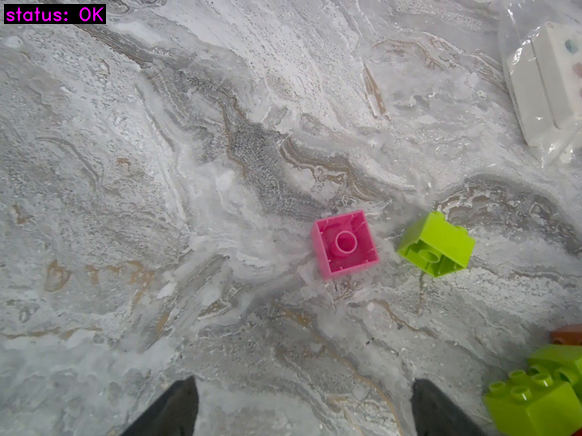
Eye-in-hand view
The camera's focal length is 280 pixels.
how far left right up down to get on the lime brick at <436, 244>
right: 3.0 inches, up: 0.4 inches
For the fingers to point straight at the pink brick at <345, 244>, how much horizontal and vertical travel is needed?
right: 1.0 inches, up: 0.2 inches
